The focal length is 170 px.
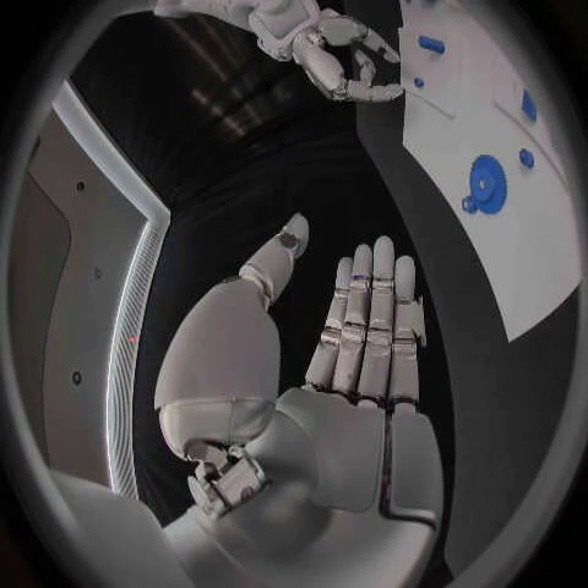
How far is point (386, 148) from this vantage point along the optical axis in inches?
14.75

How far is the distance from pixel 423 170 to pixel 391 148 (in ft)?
0.512

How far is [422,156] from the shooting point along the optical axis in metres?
0.217

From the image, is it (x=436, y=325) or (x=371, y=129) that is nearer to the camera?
(x=436, y=325)

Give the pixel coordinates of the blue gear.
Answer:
(490, 183)

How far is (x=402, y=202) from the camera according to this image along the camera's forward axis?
0.381 m

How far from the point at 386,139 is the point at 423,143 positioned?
208mm

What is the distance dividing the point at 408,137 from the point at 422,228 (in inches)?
6.53

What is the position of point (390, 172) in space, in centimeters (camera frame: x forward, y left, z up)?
(40.3, -28.4, 29.7)

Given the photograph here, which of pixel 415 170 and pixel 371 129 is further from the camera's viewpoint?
pixel 371 129

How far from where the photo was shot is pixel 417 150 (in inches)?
8.89

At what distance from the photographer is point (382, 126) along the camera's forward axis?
34.4cm

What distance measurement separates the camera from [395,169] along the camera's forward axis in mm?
367

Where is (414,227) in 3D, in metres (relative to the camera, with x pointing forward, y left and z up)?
(0.344, -0.299, 0.137)

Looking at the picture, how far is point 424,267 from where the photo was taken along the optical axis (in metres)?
0.329

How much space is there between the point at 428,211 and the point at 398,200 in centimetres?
15.5

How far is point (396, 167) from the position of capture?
35.5 cm
